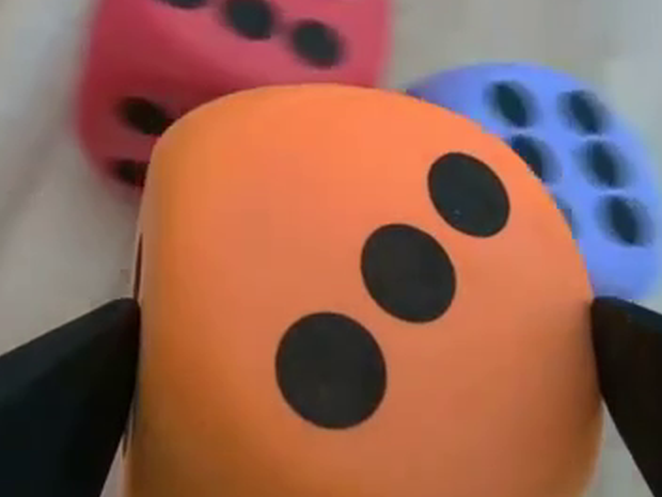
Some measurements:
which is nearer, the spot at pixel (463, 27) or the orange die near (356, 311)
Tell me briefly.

The orange die near (356, 311) is closest.

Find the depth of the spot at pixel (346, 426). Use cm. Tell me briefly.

Its depth is about 9 cm.

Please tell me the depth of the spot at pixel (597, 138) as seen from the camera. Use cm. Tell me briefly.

About 19 cm from the camera.

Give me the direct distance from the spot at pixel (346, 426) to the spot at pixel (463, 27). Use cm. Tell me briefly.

Close to 27 cm.

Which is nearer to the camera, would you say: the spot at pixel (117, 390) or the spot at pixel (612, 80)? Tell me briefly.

Pretty sure it's the spot at pixel (117, 390).

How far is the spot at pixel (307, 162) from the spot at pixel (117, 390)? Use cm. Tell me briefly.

I get 5 cm.

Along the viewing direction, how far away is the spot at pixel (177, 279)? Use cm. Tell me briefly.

Estimated at 9 cm.

